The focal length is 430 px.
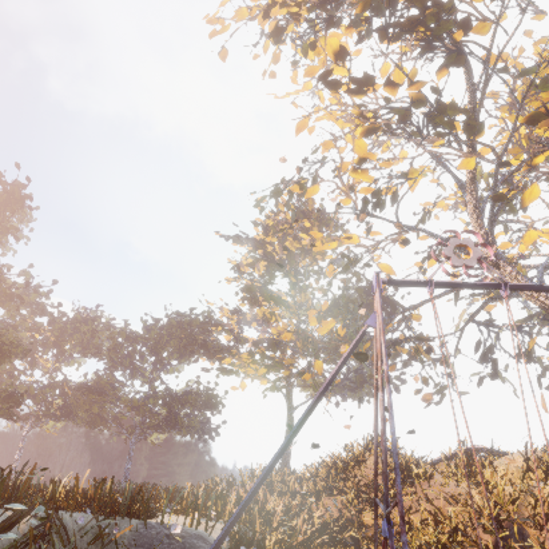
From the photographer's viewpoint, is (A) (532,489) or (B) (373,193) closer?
(A) (532,489)

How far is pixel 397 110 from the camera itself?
18.9 m

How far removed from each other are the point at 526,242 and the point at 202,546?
24.2 meters

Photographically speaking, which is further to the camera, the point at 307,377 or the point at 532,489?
the point at 307,377

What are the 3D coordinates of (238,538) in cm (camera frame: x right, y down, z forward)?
(-108, 770, 1218)

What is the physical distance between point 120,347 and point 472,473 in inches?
1276

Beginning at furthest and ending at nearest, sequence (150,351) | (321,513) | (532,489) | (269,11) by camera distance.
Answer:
(150,351), (269,11), (321,513), (532,489)

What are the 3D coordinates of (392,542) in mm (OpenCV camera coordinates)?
(1760, 4086, 6509)

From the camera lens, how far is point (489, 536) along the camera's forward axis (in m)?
14.2

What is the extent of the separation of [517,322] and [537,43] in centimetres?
1498

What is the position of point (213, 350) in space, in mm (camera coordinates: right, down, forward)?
(-5965, 7312, 40152)

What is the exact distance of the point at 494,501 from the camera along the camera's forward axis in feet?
49.1

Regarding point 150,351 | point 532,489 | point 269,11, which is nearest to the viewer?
point 532,489

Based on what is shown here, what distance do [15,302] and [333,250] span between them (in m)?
33.2

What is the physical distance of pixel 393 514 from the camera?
18.2 meters

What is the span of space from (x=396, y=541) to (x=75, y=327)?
42354mm

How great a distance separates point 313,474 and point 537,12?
2375cm

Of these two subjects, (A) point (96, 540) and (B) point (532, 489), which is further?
(B) point (532, 489)

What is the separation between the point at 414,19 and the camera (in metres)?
16.7

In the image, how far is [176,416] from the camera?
3892 cm

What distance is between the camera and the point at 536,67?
61.2 feet

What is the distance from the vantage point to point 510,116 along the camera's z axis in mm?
22136

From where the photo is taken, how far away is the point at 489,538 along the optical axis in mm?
13228
